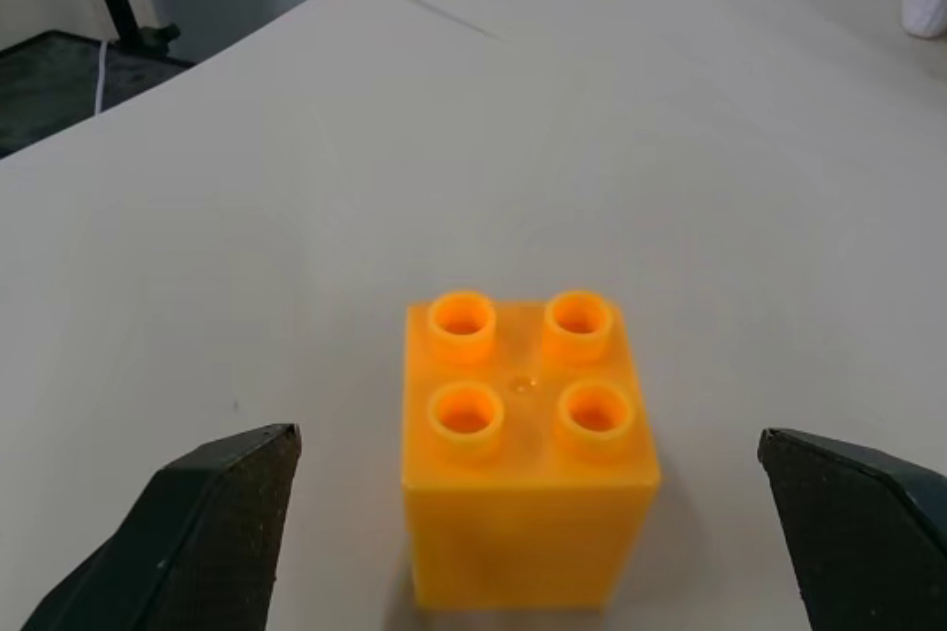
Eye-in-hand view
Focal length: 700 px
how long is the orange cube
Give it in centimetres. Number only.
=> 5.0
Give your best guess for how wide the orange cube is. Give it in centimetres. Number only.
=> 3.3
